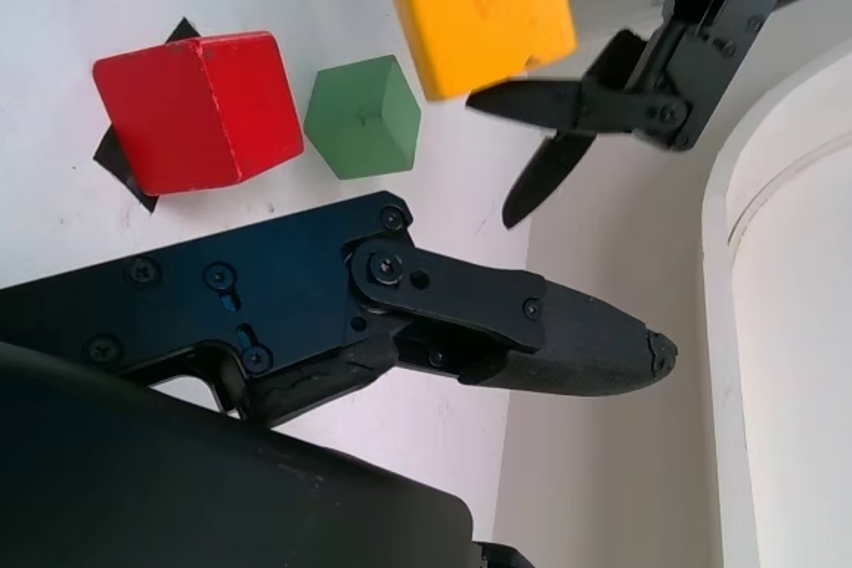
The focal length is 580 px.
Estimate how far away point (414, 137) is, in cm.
35.0
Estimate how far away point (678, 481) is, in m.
0.62
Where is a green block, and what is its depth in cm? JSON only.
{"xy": [363, 114], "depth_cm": 31.4}
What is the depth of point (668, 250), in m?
0.76
